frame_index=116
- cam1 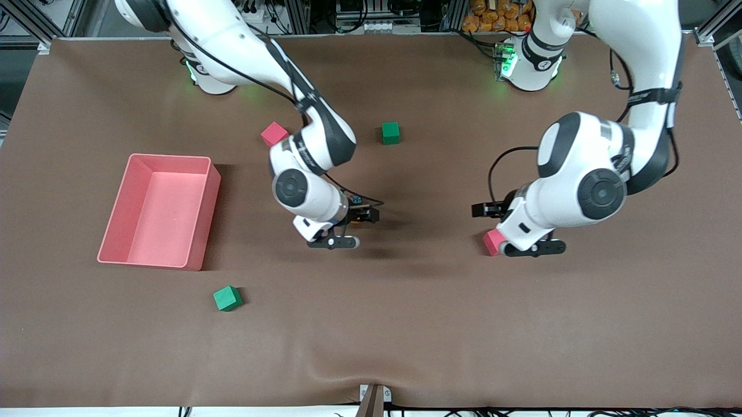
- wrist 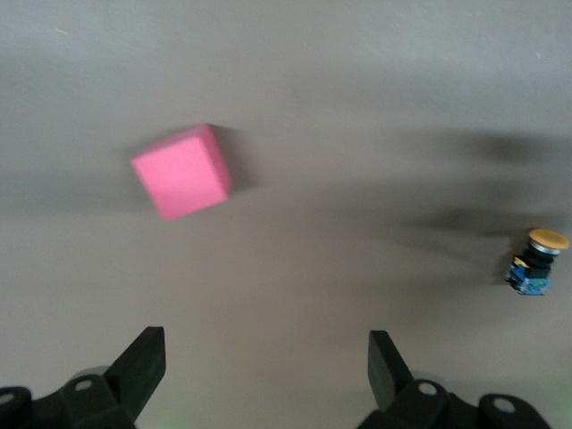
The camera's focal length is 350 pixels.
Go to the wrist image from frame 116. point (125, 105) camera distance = 318 mm
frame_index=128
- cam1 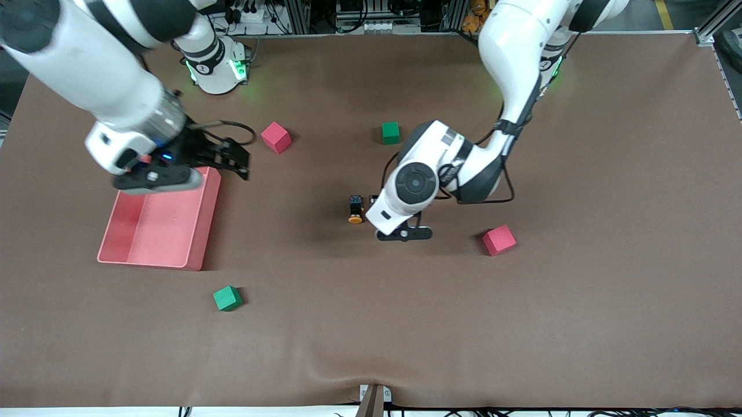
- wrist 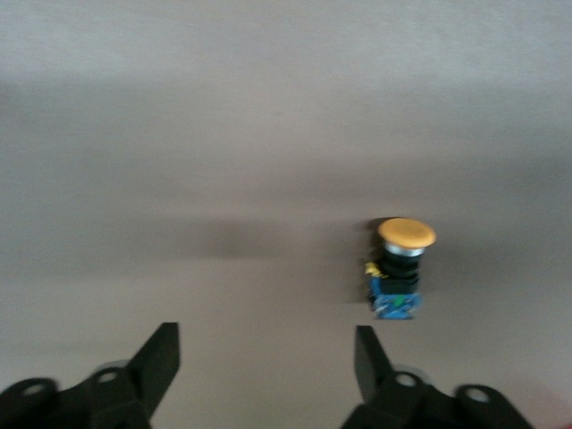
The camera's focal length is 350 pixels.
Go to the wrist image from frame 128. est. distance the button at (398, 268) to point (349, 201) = 61 mm
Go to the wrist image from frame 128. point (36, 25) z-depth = 211 mm
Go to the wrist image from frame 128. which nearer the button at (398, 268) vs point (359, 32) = Point (359, 32)
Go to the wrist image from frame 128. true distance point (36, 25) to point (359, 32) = 200 mm
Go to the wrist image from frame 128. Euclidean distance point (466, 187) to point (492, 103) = 61 mm
